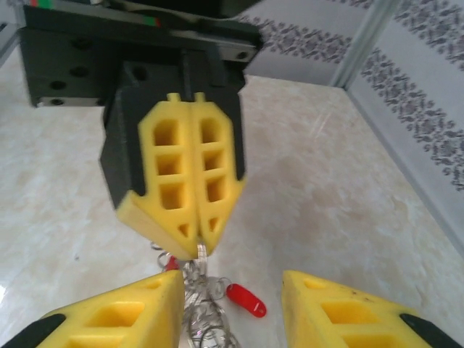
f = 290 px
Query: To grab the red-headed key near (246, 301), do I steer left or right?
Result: right
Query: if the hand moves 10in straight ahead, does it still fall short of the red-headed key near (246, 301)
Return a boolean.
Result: false
